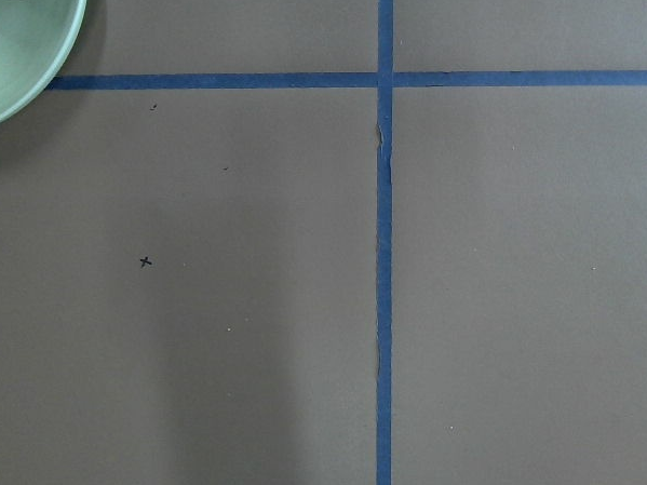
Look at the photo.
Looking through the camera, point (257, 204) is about 34 cm away.
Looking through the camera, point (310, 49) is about 34 cm away.
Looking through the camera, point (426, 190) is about 34 cm away.
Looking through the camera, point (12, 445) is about 36 cm away.
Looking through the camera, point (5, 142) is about 35 cm away.
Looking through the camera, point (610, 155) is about 33 cm away.
